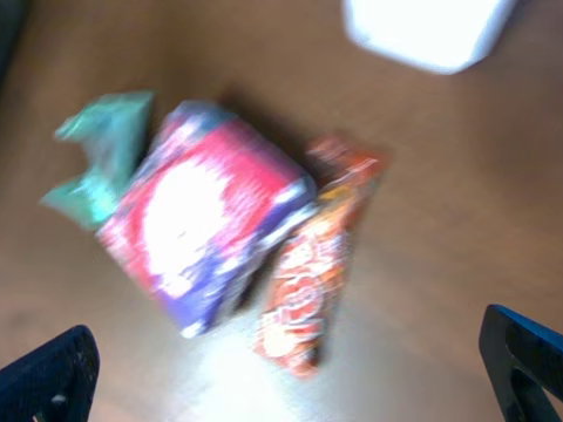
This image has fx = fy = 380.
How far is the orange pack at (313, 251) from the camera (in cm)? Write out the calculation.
Real size ~ 17.5 cm
Endpoints: (278, 362), (349, 144)
Apparent size = sqrt((349 - 278)**2 + (362 - 144)**2) = 229 px
Depth = focal length * real size / apparent size = 380 * 17.5 / 229 = 29.0 cm
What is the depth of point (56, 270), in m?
0.387
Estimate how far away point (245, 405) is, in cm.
31.3
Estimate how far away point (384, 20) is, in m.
0.248
